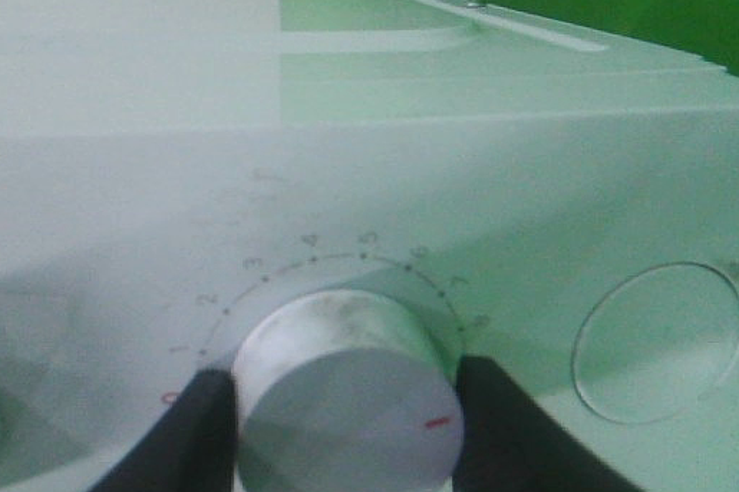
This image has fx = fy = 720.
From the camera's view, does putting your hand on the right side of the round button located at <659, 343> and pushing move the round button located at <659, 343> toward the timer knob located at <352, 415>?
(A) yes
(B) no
A
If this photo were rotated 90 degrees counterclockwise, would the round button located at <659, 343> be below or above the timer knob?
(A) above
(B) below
A
